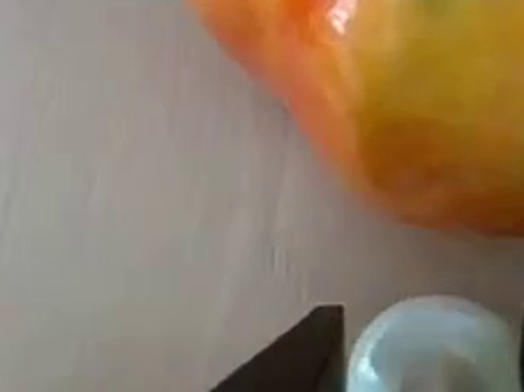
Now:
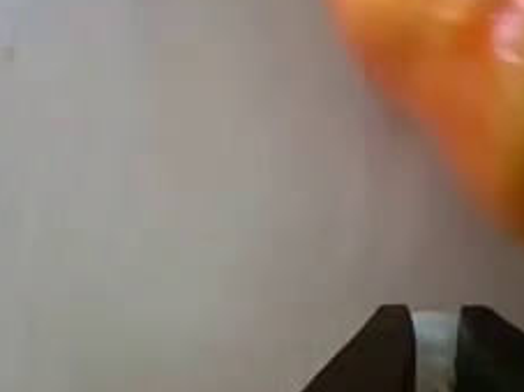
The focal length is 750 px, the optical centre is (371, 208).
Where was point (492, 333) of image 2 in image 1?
on the gripper
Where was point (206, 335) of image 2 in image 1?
[101, 327]
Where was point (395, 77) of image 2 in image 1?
[248, 56]
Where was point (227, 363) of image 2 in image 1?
[123, 354]
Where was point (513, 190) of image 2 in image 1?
[357, 160]
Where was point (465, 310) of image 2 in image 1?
on the gripper
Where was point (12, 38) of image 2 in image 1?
out of view
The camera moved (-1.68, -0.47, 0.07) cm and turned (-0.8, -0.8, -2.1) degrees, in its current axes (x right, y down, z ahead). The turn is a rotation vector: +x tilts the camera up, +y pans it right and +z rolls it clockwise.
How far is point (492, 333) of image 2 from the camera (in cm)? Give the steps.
Match in image 1: it moves with the camera, so can't triangulate
Estimated depth: about 9.5 cm
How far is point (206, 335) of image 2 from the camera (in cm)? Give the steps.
Match in image 1: (101, 327)
Lens distortion: small
Without the rotation = (101, 327) rotated by (0.8, 0.8, 2.1) degrees = (109, 306)
Parallax in x = 109 - 206 = -97 px
Pixels from centre = 109 - 371 = -262 px
Depth = (focal length * move right - pixels from centre * move ahead) / parallax = (750 * (-1.68) - (-262) * 0.07) / (-97) = (-1260 - (-18.34)) / (-97) = -1241.66 / (-97) = 12.8 cm
